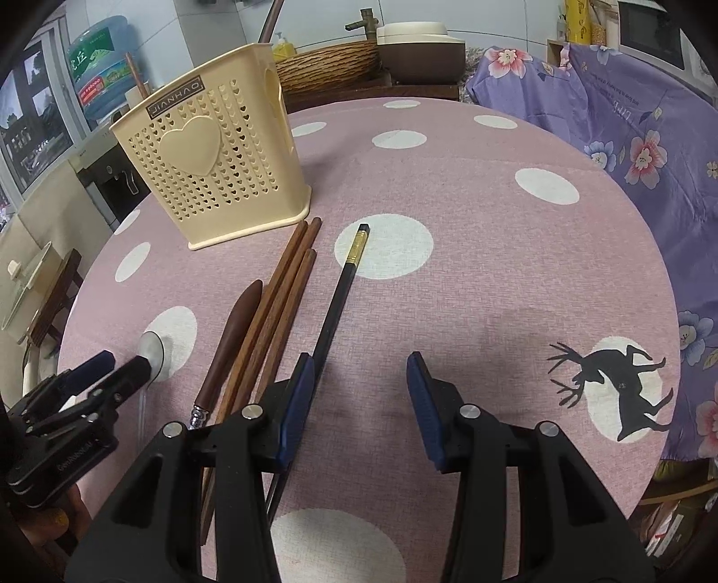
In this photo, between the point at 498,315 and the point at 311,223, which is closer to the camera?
the point at 498,315

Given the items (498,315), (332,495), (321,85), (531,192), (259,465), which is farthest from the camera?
(321,85)

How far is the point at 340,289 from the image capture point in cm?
17.2

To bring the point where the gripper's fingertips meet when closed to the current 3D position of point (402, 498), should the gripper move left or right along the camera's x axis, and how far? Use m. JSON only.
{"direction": "right", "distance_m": 0.018}

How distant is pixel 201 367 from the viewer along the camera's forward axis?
0.509 feet

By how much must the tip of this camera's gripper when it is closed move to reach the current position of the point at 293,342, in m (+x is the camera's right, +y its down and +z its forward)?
(-0.040, -0.005, 0.027)

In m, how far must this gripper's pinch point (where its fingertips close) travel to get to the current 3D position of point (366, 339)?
0.023

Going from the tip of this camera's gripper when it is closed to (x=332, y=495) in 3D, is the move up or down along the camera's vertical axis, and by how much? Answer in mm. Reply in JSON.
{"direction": "down", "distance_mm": 58}

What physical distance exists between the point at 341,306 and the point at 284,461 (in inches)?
4.22

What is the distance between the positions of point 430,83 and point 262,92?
0.627 metres

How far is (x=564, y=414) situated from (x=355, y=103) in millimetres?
598

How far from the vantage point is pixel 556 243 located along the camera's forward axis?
168 millimetres

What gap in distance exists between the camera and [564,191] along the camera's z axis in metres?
0.205

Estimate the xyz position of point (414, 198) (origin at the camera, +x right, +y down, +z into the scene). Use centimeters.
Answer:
(4.7, -7.8, 22.5)

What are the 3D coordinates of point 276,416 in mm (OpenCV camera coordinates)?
(-26, 40, 78)

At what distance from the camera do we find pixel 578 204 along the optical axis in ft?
0.623

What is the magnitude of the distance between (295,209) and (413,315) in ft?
0.457

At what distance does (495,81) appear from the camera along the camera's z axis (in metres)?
0.489

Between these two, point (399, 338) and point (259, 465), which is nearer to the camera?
point (259, 465)

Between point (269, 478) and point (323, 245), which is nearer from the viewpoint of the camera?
point (269, 478)

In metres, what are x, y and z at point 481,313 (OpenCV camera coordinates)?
(0.070, 0.014, 0.146)

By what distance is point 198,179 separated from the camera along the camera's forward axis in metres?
0.184

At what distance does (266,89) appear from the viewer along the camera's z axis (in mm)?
146

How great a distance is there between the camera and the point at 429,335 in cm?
14.5

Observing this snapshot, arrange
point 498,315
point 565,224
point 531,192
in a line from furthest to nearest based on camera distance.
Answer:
point 531,192 → point 565,224 → point 498,315

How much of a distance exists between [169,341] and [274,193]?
0.145 meters

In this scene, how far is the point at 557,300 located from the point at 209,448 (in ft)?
0.621
